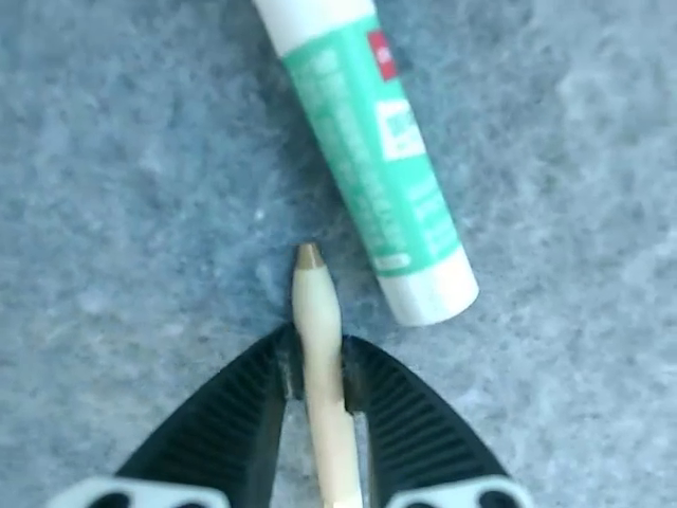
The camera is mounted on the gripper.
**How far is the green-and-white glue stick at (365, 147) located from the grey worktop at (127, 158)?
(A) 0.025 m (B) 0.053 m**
(B) 0.053 m

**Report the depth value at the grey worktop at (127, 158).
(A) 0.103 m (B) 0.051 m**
(A) 0.103 m

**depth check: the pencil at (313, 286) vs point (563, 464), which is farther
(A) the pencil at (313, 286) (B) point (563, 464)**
(B) point (563, 464)

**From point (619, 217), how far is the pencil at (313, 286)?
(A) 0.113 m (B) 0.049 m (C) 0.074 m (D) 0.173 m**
(C) 0.074 m

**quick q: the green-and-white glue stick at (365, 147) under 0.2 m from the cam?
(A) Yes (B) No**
(A) Yes

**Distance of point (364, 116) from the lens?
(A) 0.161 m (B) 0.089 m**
(B) 0.089 m

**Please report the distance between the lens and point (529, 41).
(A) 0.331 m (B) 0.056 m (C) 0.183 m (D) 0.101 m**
(D) 0.101 m

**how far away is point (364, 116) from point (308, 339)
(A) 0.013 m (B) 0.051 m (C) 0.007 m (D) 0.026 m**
(B) 0.051 m

